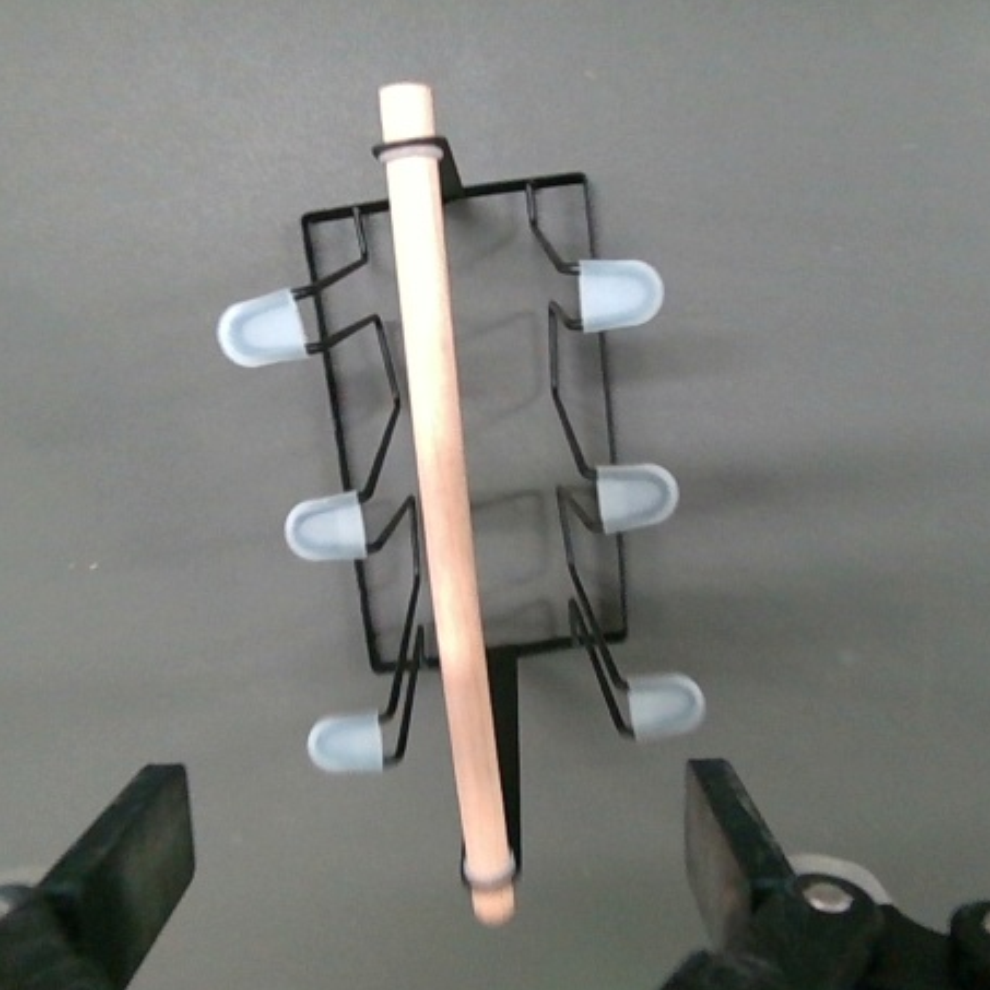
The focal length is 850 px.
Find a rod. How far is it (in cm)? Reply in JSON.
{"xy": [442, 510], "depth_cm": 24.1}
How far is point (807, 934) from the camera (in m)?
0.097
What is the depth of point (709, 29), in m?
0.367
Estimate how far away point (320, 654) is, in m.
0.435
